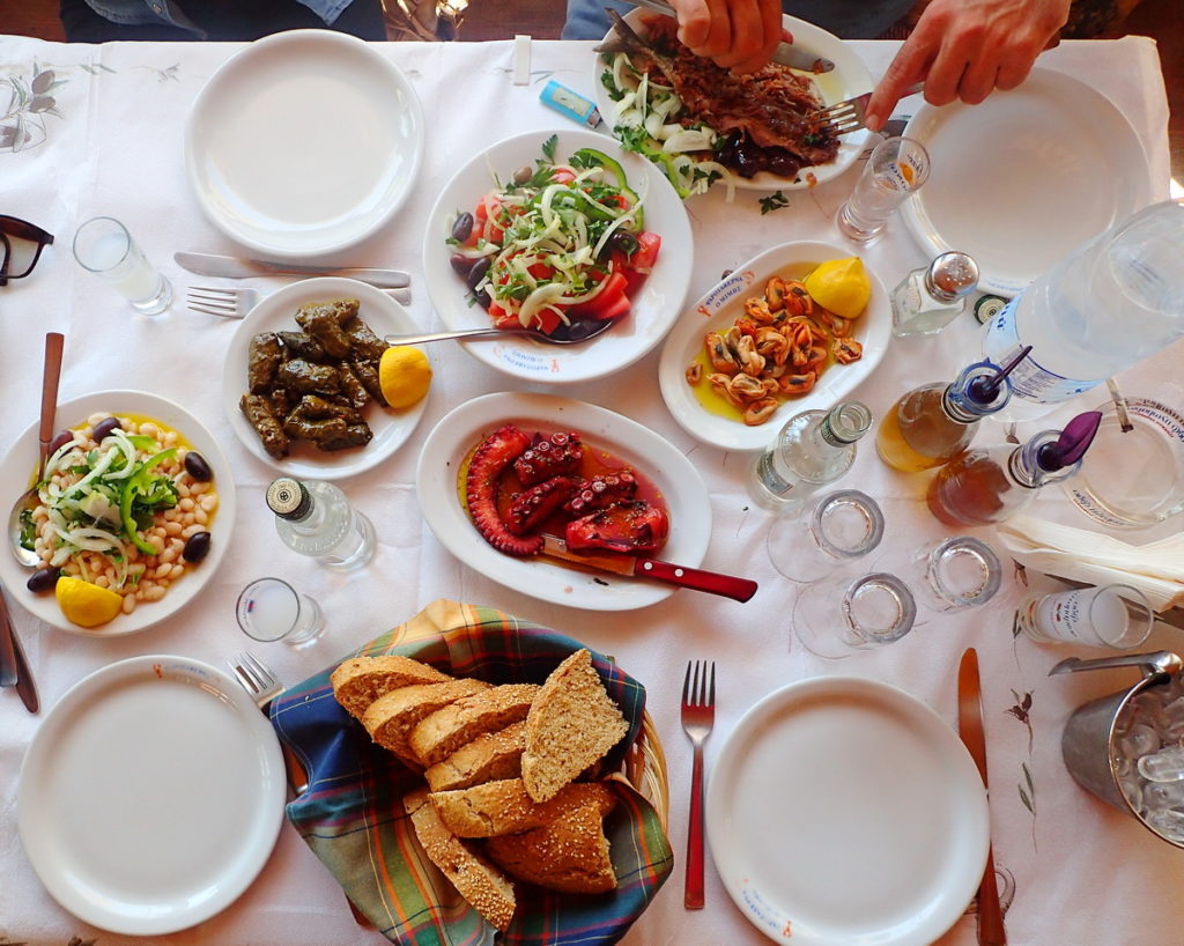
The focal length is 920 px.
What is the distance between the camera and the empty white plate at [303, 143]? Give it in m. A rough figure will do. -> 0.82 meters
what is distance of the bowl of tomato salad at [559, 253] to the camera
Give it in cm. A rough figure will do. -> 76 centimeters
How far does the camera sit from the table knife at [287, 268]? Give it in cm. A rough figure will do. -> 79 centimeters
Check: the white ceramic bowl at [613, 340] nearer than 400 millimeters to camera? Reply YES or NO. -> NO
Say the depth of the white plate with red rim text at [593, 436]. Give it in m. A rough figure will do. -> 0.75 meters
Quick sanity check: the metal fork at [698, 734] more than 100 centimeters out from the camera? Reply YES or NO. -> NO
